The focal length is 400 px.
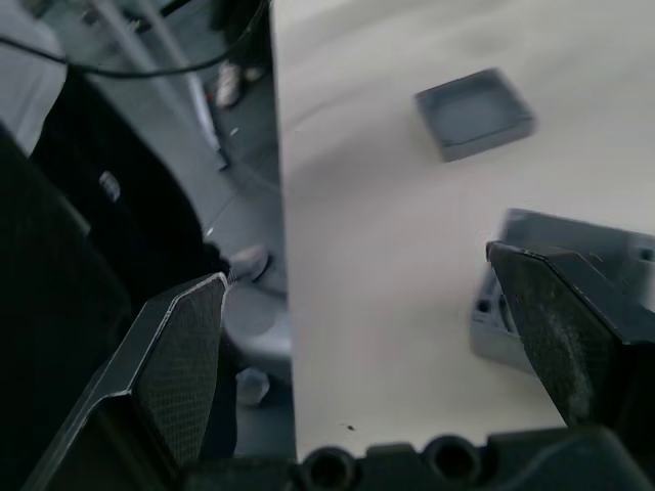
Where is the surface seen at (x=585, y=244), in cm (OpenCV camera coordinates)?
(12.2, 0.1, 18.8)

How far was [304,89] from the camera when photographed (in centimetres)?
42.5

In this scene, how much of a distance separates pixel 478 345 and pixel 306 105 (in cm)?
29.2

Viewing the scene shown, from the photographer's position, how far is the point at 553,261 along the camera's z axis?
0.079m

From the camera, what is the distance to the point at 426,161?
0.328 m

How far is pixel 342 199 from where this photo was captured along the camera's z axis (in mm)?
325

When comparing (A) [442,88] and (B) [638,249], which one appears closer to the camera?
(B) [638,249]

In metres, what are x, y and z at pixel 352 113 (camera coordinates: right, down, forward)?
(0.022, -0.124, 0.383)

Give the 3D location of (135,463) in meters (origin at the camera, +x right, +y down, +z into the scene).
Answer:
(-0.031, 0.035, 0.062)

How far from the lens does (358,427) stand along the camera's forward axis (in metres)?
0.225

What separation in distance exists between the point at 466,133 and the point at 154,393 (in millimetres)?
318

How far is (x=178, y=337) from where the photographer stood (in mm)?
76

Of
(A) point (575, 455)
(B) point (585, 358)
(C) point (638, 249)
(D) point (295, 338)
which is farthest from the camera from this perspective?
(D) point (295, 338)

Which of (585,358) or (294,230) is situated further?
(294,230)

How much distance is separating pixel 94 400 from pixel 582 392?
8.0 cm

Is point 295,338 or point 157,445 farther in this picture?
point 295,338

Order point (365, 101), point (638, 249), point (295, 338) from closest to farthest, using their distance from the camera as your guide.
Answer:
point (638, 249)
point (295, 338)
point (365, 101)

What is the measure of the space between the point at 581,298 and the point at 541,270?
0.50 inches

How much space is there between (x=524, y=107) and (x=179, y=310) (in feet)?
1.085

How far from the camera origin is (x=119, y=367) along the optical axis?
6.3 centimetres

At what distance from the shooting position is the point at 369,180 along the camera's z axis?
330 millimetres

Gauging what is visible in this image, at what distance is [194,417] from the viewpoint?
0.077 metres

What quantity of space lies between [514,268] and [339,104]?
1.096ft
